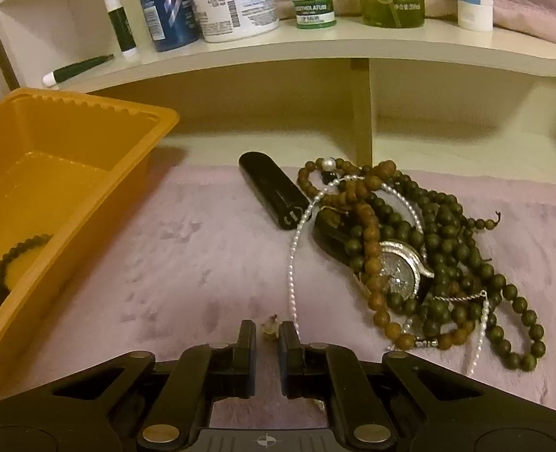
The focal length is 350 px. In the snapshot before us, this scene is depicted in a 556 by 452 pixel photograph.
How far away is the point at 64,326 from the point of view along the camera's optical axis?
0.19 meters

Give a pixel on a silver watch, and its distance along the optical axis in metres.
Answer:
(398, 269), 0.163 metres

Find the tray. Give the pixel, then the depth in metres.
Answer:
[74,100], 0.278 metres

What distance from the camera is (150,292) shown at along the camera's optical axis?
0.20 meters

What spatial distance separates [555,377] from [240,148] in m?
0.30

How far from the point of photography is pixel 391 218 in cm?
19.8

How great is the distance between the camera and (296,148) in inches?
12.14

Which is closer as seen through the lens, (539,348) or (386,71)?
(539,348)

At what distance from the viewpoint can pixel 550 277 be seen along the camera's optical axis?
0.526 feet

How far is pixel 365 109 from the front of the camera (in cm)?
23.9

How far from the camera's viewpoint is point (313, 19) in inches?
9.27

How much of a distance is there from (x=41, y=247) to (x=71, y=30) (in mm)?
275

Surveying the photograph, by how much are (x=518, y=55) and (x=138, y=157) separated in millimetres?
258

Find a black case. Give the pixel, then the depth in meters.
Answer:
(272, 194), 0.233 meters

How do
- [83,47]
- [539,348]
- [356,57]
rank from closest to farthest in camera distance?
1. [539,348]
2. [356,57]
3. [83,47]

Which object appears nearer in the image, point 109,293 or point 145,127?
point 109,293

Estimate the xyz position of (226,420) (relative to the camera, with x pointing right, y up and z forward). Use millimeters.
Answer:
(-22, -85, 140)

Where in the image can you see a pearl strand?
(290,266)

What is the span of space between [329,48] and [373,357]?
7.23 inches

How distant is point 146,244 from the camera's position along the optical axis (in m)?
0.24

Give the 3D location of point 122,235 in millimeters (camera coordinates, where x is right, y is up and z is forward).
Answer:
(-114, -6, 250)

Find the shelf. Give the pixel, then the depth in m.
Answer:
[315,45], 0.213 m
